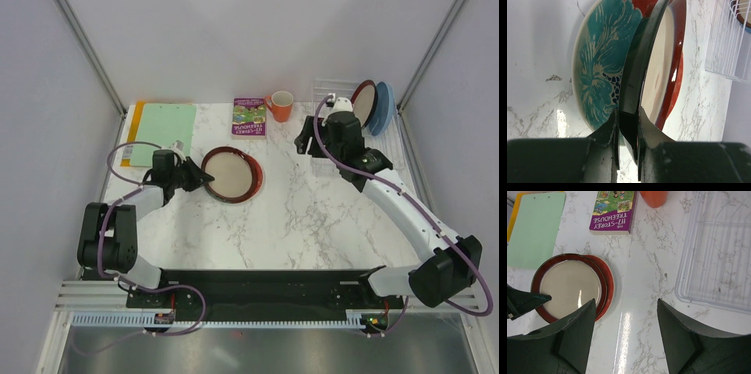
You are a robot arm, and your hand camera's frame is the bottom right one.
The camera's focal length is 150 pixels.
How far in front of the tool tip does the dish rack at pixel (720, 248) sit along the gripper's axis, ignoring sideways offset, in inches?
8.6 in.
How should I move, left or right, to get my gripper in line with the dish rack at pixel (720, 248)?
Right.
